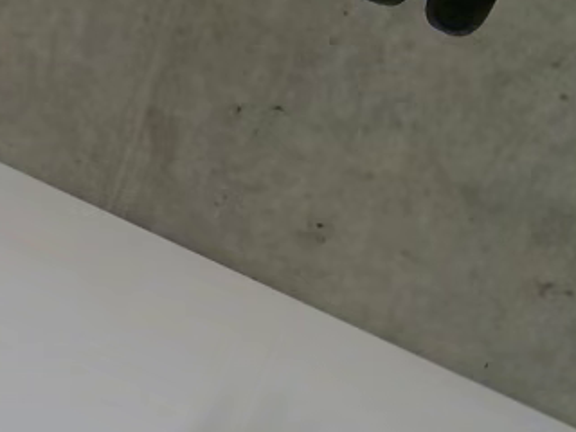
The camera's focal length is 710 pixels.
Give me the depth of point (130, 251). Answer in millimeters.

The camera is 668 millimeters from point (130, 251).

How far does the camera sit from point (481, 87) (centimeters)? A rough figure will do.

63 centimeters, roughly.

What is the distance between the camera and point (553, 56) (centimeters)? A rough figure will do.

I'd estimate 62 centimeters.

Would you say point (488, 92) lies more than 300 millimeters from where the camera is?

Yes.

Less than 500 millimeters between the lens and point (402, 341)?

No.

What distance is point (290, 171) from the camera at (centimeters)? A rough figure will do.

Around 69 centimeters.

